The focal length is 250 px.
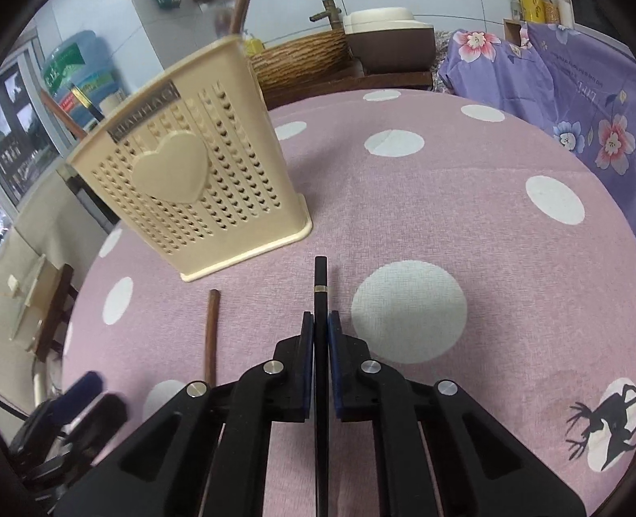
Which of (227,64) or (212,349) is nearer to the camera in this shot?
(227,64)

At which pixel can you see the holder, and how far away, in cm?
(190, 185), 14.2 cm

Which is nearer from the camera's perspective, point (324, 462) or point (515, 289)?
point (324, 462)

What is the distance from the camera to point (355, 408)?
67mm

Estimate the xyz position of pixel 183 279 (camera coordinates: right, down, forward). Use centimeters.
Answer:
(-12.7, 2.1, 21.1)

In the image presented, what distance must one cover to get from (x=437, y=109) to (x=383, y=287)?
31.0 centimetres

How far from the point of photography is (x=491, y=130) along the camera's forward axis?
0.757 ft

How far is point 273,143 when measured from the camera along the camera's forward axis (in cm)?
14.2

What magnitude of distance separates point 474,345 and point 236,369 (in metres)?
0.15

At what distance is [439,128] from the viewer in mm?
255

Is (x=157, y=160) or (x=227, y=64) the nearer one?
(x=227, y=64)

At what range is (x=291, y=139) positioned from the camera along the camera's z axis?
333 mm

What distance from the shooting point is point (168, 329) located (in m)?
0.18

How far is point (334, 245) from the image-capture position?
7.39 inches

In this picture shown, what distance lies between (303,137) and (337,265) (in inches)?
9.29

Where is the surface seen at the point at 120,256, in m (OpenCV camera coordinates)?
(-0.309, -0.001, 0.298)

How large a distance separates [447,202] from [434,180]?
3.1 centimetres

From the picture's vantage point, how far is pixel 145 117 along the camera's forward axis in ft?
0.32
